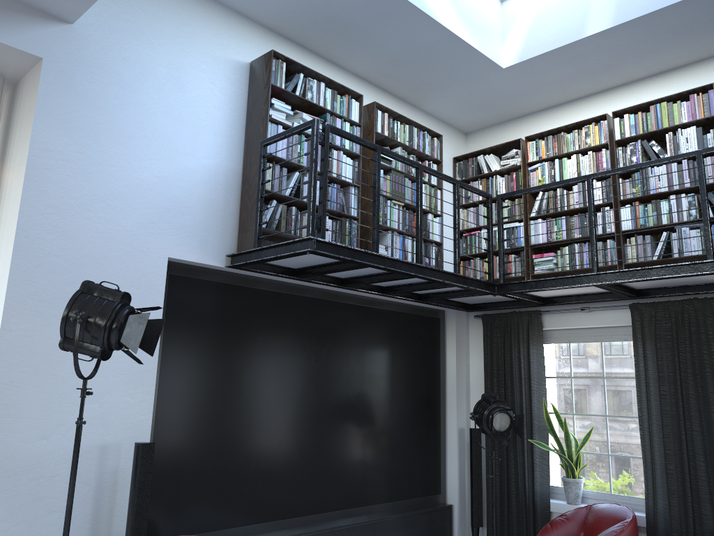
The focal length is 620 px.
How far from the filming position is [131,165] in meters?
4.17

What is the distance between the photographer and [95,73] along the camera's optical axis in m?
4.08

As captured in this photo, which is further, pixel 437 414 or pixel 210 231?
pixel 437 414

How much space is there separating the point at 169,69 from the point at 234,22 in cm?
81

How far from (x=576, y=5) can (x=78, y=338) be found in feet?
15.6

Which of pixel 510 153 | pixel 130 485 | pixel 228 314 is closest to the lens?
pixel 130 485

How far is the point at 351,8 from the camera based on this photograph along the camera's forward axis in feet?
16.2

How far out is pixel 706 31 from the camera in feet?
16.8

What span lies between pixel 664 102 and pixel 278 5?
344cm

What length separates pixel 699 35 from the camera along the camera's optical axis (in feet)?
17.0

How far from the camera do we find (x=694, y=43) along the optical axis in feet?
17.4

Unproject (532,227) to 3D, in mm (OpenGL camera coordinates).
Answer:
(1744, 159, -6146)

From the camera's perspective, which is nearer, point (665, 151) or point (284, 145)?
point (284, 145)

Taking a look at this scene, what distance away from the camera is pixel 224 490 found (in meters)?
4.46

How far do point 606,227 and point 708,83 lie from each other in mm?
1533

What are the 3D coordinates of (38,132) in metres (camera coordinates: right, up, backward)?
(-1.94, 0.68, -3.76)

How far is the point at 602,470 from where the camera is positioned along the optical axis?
5645 mm

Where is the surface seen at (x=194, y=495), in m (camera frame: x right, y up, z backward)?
(-1.13, -1.75, -4.29)

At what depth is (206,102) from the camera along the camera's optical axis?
468 cm

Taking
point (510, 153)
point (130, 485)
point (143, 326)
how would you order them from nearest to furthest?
point (143, 326) < point (130, 485) < point (510, 153)

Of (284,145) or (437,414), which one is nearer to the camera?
(284,145)

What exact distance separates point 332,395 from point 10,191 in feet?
9.67

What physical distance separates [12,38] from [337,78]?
9.23ft
